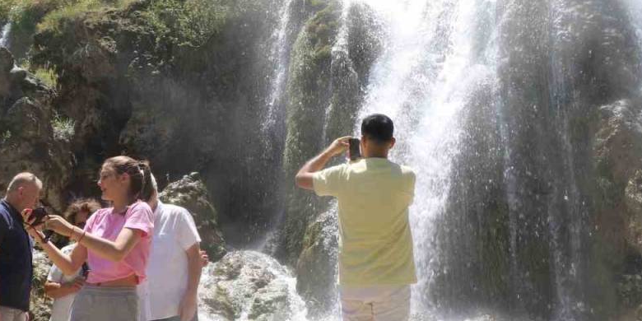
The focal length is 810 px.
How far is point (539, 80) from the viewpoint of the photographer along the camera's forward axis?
9.89 metres

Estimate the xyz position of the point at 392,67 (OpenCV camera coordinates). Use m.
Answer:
(1.02, -1.34, 11.57)

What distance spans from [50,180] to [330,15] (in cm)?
484

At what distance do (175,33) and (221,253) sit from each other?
4.60m

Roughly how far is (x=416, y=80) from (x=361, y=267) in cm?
724

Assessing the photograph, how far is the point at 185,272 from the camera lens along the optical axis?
465cm

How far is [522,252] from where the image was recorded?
30.6 ft

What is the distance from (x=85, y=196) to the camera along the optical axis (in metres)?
12.2

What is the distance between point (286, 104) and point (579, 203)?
4.96 meters

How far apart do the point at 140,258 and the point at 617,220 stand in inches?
240

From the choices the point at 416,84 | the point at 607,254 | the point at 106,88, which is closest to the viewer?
the point at 607,254

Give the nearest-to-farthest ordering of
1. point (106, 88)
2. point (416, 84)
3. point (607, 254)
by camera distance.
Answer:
point (607, 254) → point (416, 84) → point (106, 88)

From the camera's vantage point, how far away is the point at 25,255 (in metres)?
5.02

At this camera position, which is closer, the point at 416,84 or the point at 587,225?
the point at 587,225

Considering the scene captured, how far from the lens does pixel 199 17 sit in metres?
14.2

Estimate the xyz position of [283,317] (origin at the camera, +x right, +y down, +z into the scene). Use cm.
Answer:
(-44, 182, 944)

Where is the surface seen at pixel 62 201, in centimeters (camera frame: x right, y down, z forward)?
(-380, 60, 1179)

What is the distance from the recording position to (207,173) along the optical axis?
516 inches

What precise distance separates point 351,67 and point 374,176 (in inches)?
299

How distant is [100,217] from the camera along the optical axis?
442cm

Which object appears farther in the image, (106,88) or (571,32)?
(106,88)

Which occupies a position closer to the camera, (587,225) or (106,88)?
(587,225)

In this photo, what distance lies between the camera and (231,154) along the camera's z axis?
43.1 feet
